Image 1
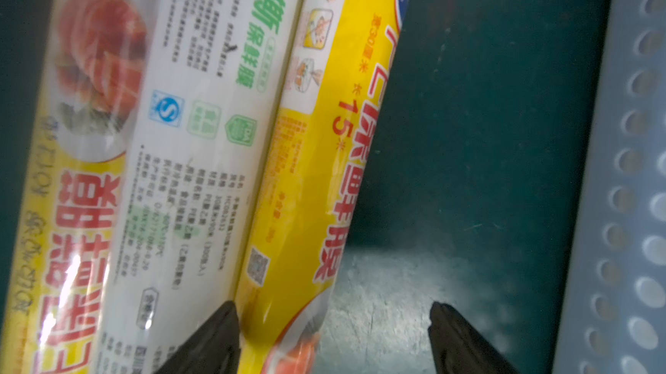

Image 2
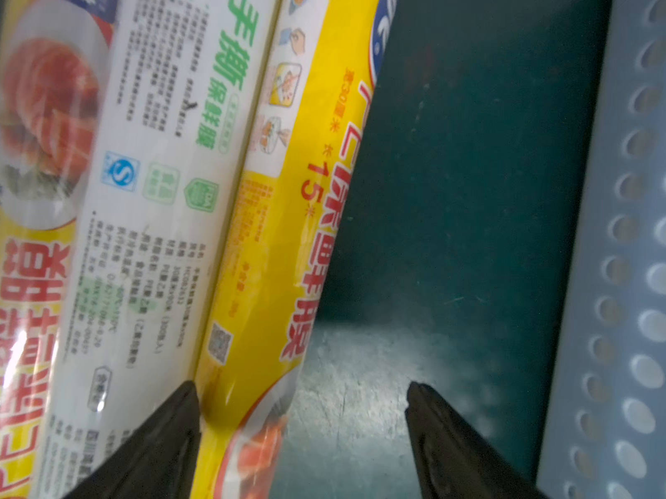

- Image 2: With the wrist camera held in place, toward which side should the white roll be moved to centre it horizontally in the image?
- Right.
